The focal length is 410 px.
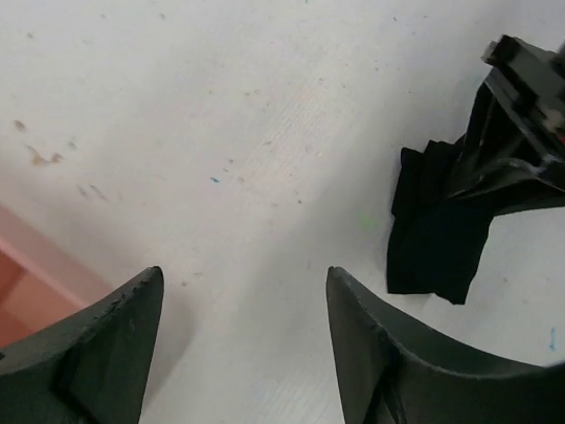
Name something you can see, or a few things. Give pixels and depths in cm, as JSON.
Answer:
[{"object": "black underwear", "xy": [439, 237], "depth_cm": 27.8}]

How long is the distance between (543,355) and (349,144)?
20.6 centimetres

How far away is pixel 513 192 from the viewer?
241 millimetres

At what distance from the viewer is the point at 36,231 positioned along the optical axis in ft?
0.937

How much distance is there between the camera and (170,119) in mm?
300

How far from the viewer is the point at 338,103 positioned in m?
0.308

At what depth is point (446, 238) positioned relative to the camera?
0.277 meters

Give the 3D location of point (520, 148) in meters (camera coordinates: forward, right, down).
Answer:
(0.184, 0.107, -0.029)

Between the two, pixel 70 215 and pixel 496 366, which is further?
pixel 70 215

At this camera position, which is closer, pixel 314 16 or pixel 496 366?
pixel 496 366

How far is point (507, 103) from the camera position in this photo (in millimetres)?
195

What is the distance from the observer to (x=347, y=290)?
12.0 cm

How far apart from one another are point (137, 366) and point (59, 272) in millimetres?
148

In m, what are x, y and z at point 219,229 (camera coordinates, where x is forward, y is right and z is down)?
(0.294, -0.046, 0.013)

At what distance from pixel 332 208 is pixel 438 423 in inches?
9.57

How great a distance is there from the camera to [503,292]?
30.1cm

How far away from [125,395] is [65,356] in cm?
3.8

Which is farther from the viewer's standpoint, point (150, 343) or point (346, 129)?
point (346, 129)
